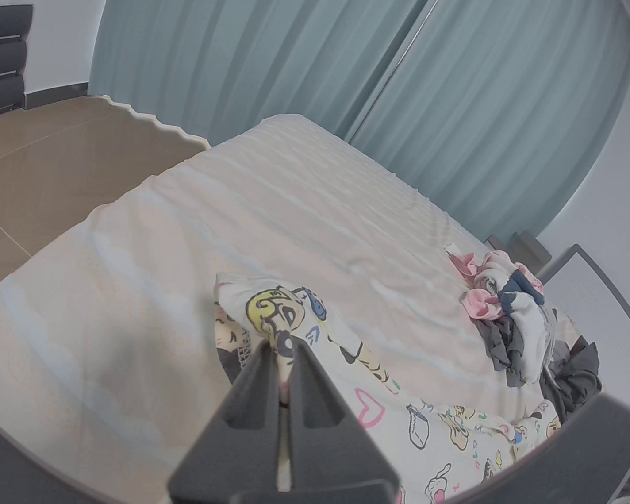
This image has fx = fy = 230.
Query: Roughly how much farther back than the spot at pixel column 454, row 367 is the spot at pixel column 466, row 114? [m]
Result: About 0.69 m.
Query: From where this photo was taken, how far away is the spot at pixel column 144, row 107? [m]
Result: Estimated at 0.97 m.
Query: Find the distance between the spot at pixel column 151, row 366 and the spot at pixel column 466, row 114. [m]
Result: Somewhere around 1.44 m.
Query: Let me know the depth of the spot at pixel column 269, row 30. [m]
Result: I'd estimate 0.76 m.
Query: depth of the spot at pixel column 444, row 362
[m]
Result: Depth: 0.25 m.
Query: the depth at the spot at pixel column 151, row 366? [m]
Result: Its depth is about 0.11 m.
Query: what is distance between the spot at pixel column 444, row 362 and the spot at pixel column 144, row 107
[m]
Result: They're about 1.69 m apart.
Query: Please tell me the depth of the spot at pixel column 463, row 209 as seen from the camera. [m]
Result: The spot at pixel column 463, row 209 sits about 1.33 m away.
